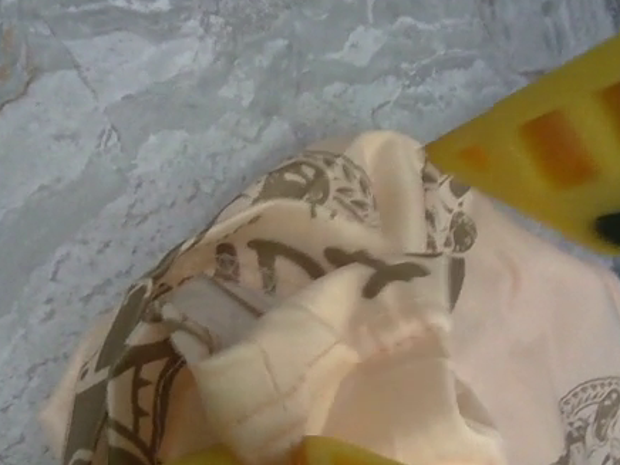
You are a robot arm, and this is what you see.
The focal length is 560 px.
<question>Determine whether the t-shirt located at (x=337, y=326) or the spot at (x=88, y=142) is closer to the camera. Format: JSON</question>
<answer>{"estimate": "t-shirt located at (x=337, y=326)"}</answer>
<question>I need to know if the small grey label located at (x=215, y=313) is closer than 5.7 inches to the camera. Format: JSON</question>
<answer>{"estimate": true}</answer>
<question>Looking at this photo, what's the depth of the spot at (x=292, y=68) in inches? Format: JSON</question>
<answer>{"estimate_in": 7.0}</answer>
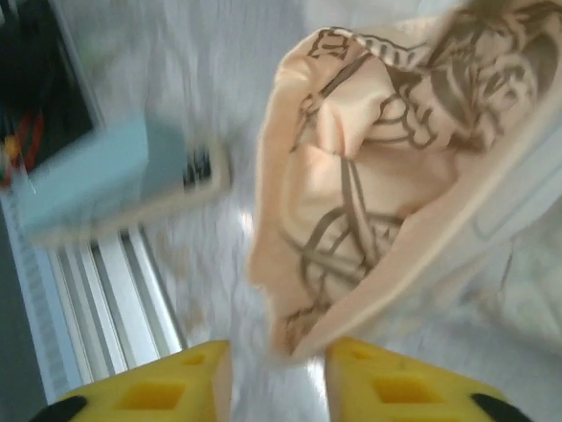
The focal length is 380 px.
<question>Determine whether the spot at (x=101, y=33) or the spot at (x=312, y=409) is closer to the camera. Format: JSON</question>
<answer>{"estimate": "spot at (x=312, y=409)"}</answer>
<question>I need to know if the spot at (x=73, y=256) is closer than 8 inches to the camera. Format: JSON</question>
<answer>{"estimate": false}</answer>
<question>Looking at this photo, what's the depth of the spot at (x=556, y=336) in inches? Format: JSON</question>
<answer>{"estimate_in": 6.4}</answer>
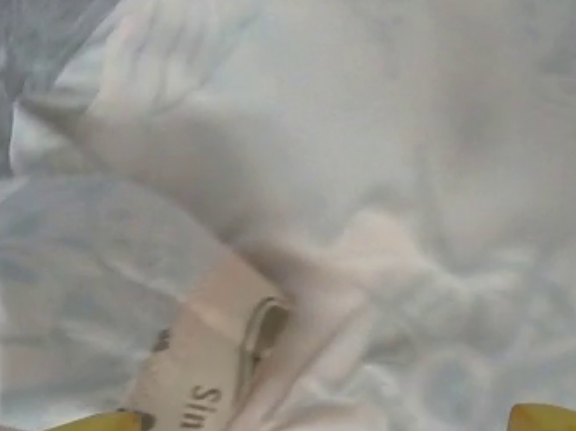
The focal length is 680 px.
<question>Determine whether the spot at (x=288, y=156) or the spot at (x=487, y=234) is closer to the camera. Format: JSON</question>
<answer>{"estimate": "spot at (x=487, y=234)"}</answer>
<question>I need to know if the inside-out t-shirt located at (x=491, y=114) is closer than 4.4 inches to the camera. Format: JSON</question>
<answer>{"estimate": false}</answer>
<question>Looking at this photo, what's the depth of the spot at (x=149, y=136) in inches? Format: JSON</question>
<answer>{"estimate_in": 9.2}</answer>
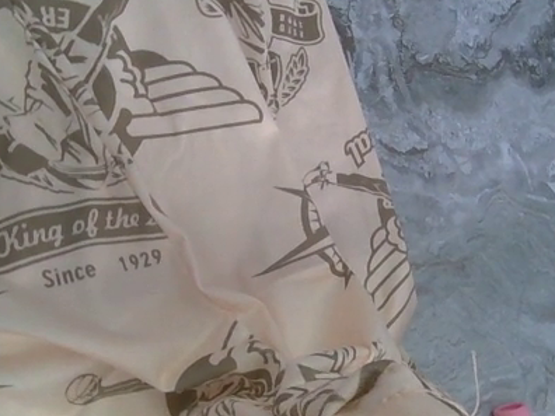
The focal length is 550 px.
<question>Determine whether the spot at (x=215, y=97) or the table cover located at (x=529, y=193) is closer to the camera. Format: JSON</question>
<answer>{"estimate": "spot at (x=215, y=97)"}</answer>
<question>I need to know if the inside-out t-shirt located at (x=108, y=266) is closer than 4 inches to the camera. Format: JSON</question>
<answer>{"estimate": false}</answer>
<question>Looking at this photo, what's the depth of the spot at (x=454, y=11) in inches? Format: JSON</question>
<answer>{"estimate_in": 15.4}</answer>
